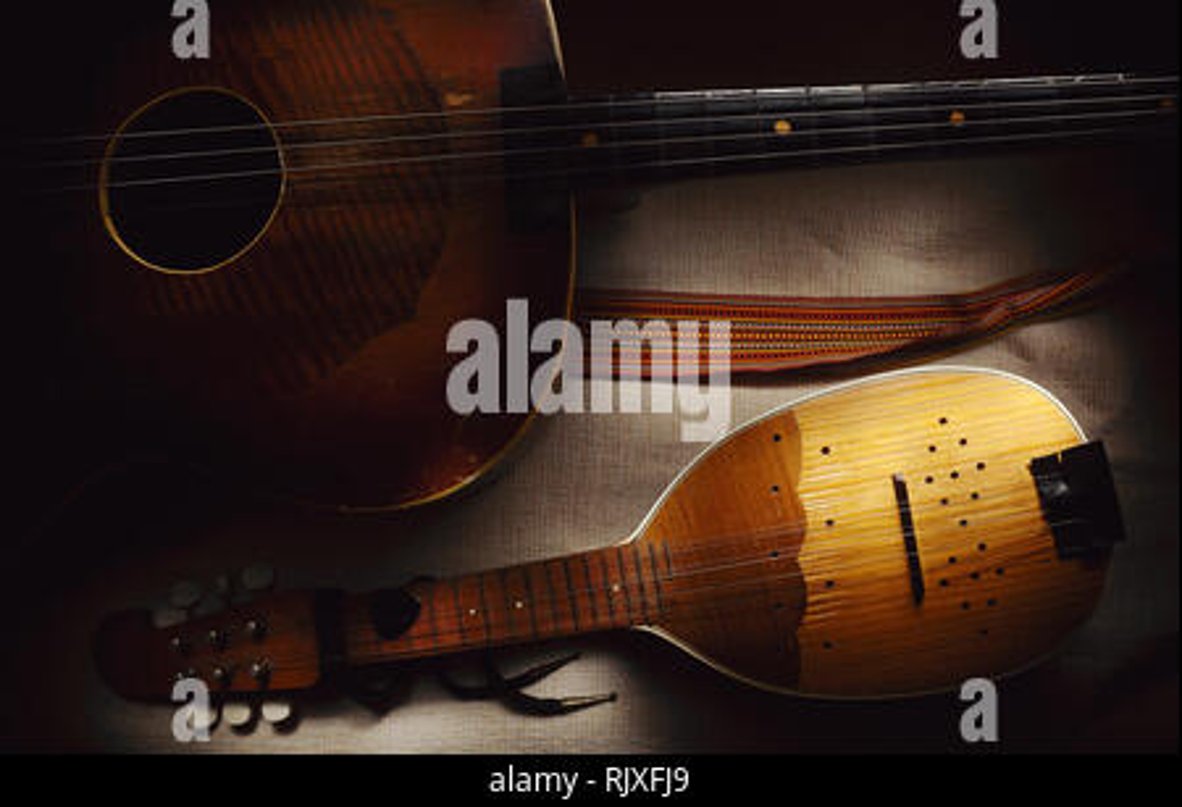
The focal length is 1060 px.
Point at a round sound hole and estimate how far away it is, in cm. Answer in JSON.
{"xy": [190, 180], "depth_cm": 56.4}
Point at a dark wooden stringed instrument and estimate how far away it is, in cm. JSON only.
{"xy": [749, 558], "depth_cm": 57.8}
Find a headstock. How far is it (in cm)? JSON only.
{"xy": [214, 645], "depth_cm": 56.4}
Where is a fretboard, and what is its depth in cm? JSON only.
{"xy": [521, 605], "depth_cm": 57.4}
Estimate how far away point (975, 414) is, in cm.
59.2
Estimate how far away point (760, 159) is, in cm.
57.6
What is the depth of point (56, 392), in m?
0.559
